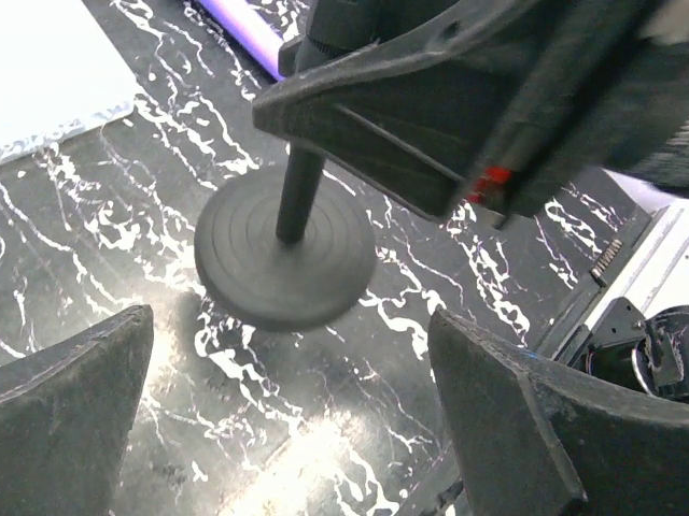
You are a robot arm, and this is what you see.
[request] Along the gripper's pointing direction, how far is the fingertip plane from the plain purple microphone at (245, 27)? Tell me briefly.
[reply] The plain purple microphone at (245, 27) is 16.0 in ahead.
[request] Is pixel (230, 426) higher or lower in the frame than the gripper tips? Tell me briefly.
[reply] In the frame, pixel (230, 426) appears lower than the gripper tips.
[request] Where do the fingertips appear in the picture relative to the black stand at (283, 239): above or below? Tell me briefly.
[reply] In the picture, the fingertips are below the black stand at (283, 239).
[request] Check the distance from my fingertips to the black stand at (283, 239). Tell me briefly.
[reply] approx 4.4 in
